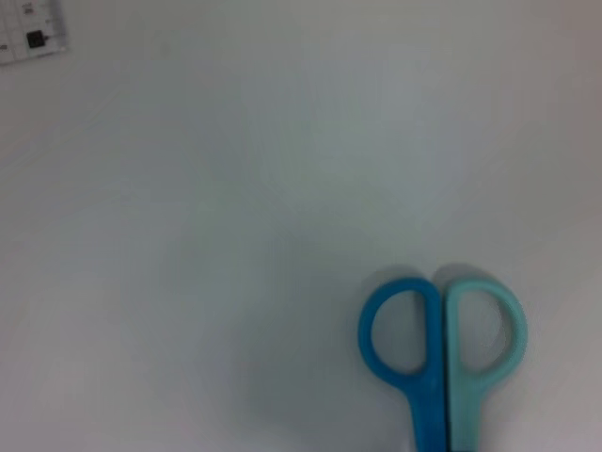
Quick one: depth of the point at <8, 231>? Report lengths in cm.
Answer:
18.5 centimeters
How far does the point at <113, 388> lie from the point of view of this shot? Report lengths in cm.
Answer:
18.3 centimeters
From this vantage point, how far off is the point at <130, 184>? Report lengths in cm.
Answer:
18.6 centimeters
